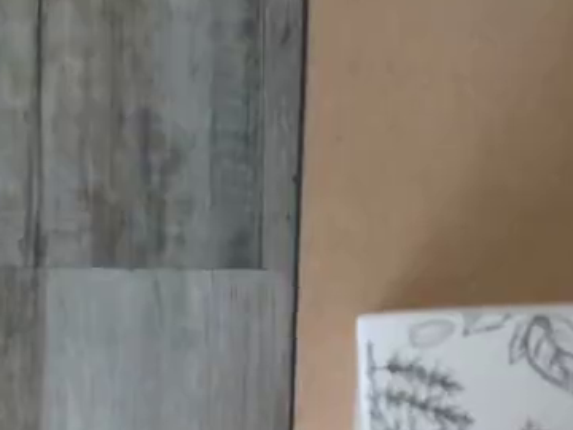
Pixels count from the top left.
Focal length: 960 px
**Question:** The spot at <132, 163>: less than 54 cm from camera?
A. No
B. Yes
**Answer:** B. Yes

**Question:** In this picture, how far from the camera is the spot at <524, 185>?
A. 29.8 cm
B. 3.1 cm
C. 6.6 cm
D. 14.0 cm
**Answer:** A. 29.8 cm

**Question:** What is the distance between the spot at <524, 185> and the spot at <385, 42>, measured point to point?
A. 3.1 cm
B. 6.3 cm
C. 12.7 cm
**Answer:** B. 6.3 cm

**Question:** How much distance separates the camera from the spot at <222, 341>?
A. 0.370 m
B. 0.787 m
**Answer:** A. 0.370 m

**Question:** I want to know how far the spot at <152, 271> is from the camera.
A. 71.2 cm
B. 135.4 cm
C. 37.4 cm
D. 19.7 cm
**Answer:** C. 37.4 cm

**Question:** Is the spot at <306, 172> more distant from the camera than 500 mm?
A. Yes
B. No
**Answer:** B. No

